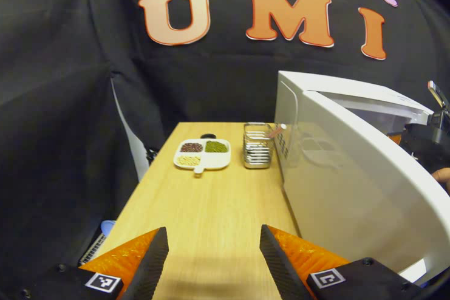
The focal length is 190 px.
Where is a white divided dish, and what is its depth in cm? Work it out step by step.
Position in the image: (214, 161)
Edge pixels: (174, 156), (230, 156)
Span in pixels = 230 − 174 = 56 px
True span ≈ 15.6 cm
Depth = focal length × true span / span in pixels = 190 × 15.6 / 56 = 52.9 cm
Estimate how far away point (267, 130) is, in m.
0.501
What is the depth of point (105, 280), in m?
0.060
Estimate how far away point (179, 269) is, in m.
0.256
